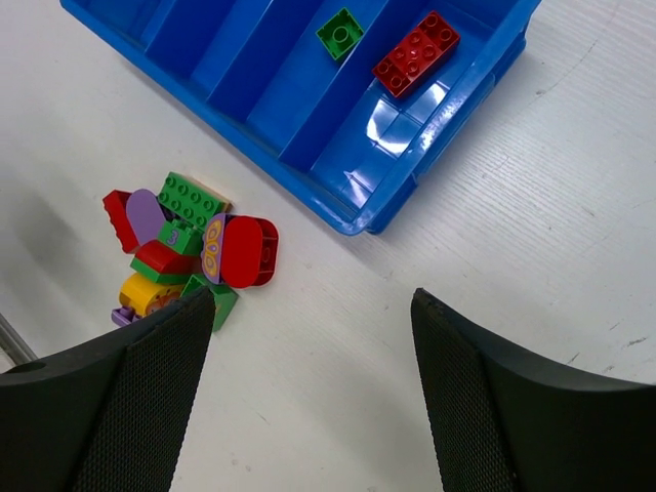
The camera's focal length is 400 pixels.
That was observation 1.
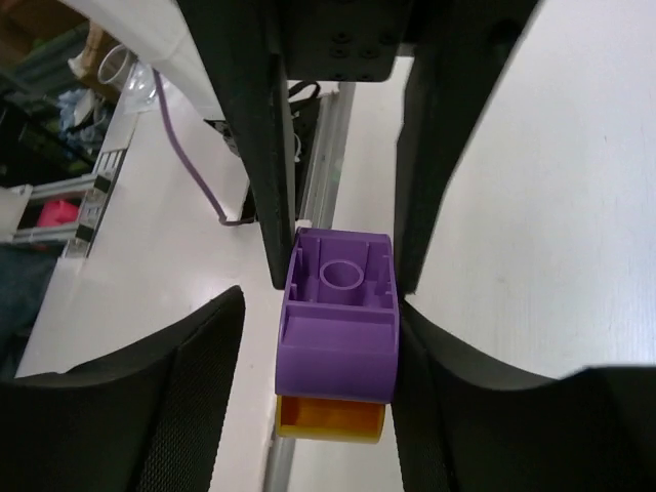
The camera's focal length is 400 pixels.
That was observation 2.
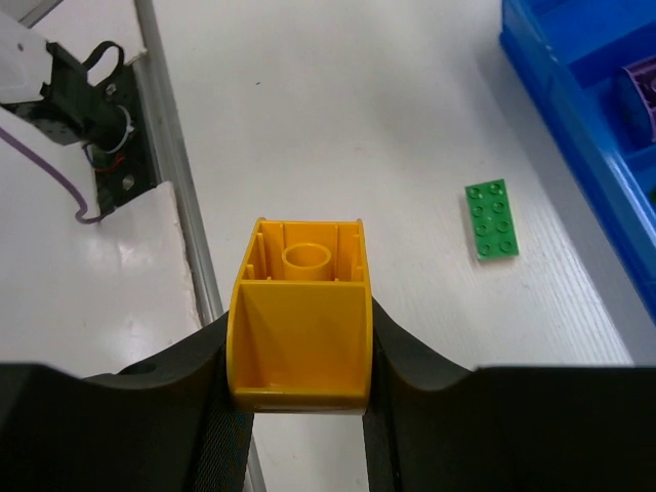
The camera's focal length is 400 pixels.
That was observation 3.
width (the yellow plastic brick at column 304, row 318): 34 mm
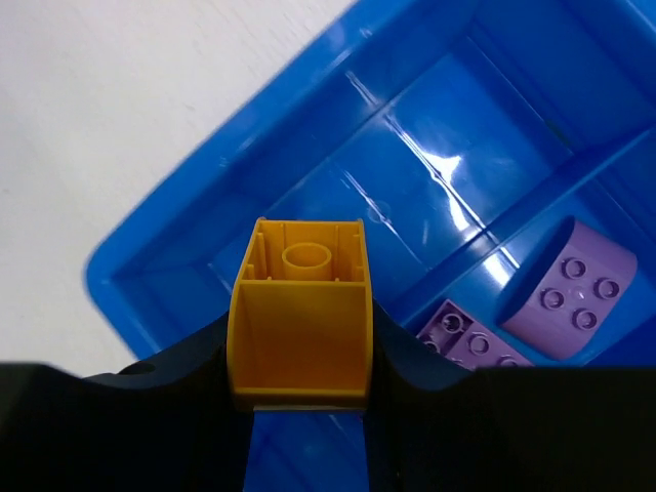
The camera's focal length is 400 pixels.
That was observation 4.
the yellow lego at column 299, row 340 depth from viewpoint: 98 mm
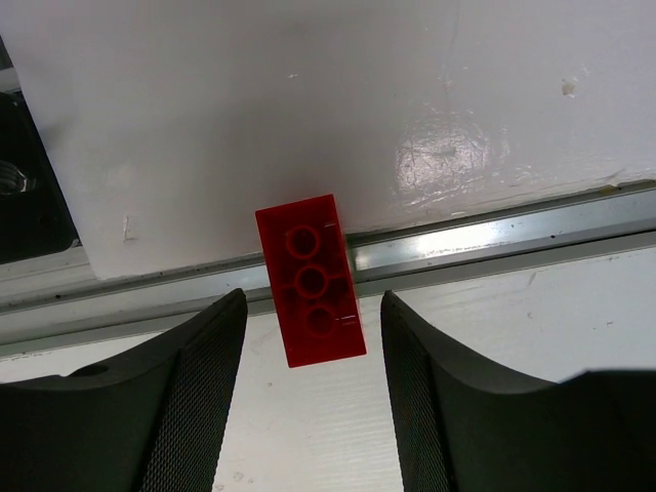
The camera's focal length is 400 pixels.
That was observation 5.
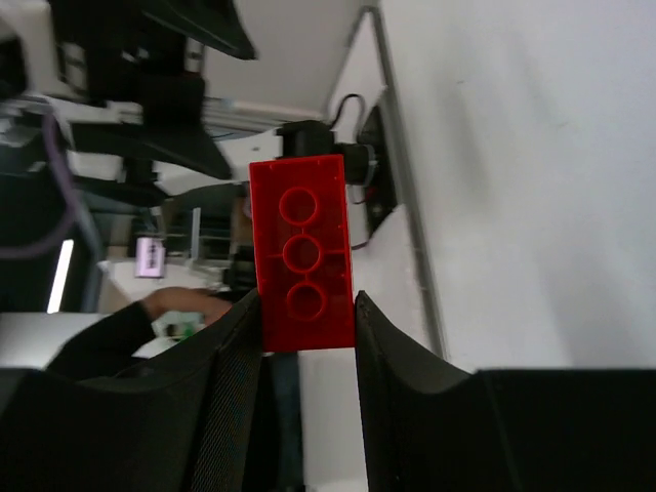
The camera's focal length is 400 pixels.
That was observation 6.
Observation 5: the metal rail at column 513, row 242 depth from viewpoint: 181 mm
